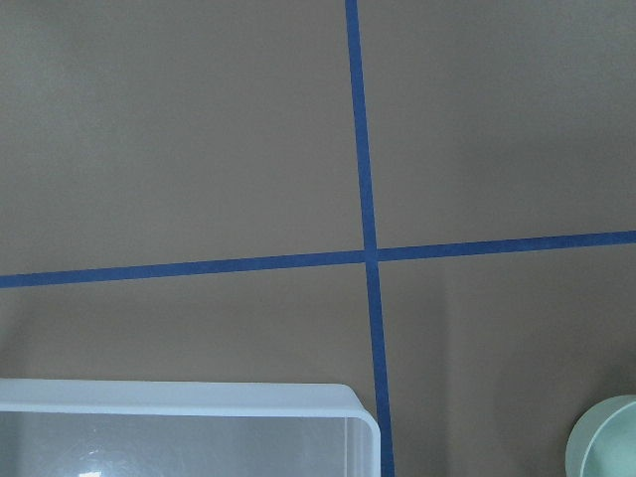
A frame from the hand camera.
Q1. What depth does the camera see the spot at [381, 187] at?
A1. The camera is 35.7cm from the spot at [381, 187].

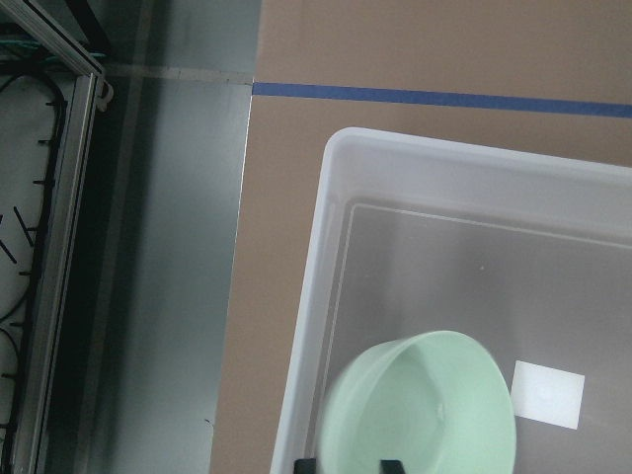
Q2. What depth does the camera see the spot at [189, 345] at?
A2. The camera is 113.2cm from the spot at [189, 345].

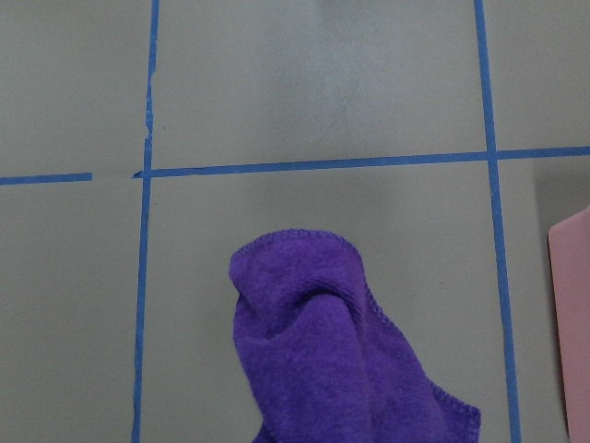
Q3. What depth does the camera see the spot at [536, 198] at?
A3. The camera is 46.0cm from the spot at [536, 198].

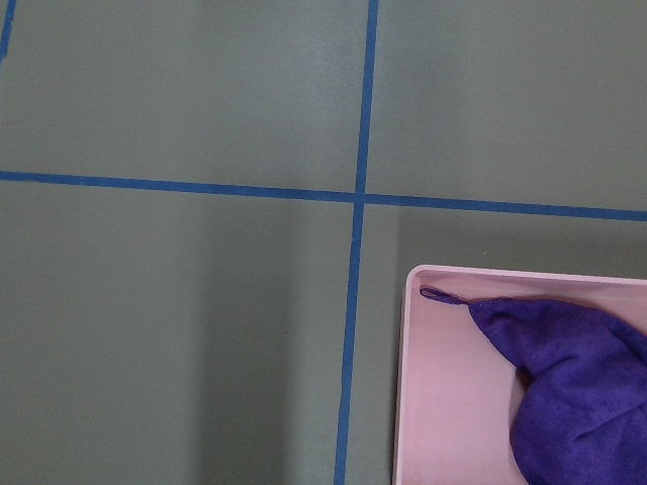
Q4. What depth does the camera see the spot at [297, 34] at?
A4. The camera is 49.8cm from the spot at [297, 34].

